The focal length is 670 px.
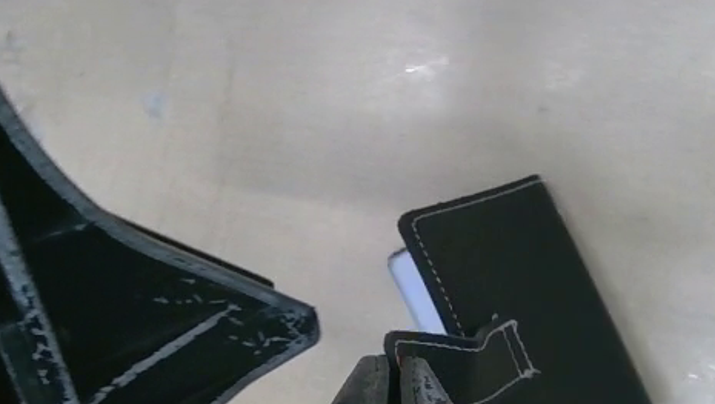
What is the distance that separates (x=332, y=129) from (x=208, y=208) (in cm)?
8.7

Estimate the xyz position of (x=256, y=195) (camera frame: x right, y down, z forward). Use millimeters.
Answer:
(-49, -2, 334)

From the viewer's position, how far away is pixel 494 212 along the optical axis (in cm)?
23.1

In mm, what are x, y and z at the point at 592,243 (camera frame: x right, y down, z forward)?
(90, 16, 250)

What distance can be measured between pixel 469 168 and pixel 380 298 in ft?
0.242

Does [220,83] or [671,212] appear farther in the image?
[220,83]

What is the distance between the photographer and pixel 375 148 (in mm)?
296

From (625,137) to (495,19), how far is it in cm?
6.8

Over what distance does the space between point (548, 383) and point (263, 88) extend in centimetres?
19.2

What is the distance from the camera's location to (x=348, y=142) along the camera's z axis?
11.95 inches

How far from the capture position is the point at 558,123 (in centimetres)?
25.3

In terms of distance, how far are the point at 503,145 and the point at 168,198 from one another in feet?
0.622

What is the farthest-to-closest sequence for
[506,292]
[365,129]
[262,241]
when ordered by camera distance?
[262,241] → [365,129] → [506,292]

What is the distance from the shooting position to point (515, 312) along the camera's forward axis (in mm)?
215

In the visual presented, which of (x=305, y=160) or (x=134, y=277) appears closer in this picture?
(x=134, y=277)

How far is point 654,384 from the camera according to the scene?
242mm

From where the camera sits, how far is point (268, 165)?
1.078 feet

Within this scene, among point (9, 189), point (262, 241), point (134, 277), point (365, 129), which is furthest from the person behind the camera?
point (262, 241)

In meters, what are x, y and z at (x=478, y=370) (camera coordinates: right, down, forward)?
(0.033, 0.045, 0.174)

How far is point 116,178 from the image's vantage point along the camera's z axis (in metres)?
0.387

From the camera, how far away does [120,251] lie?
0.164 m

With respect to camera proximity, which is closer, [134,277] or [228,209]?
[134,277]

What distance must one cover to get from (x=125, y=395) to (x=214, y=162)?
191 mm
